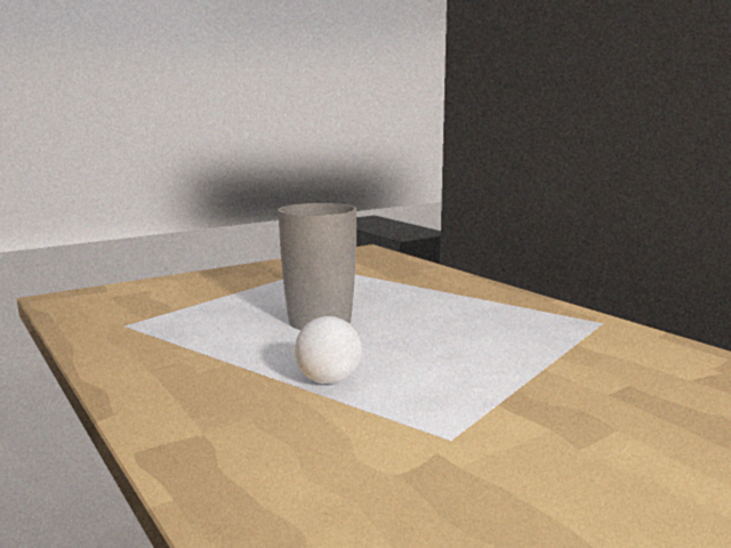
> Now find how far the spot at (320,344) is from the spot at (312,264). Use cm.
about 17.2 centimeters
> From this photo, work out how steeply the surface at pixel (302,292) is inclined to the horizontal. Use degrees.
about 86°
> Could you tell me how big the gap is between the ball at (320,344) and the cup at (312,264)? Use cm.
about 10.9 centimeters
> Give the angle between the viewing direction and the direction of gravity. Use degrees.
about 75°
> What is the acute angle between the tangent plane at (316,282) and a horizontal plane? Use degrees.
about 87°
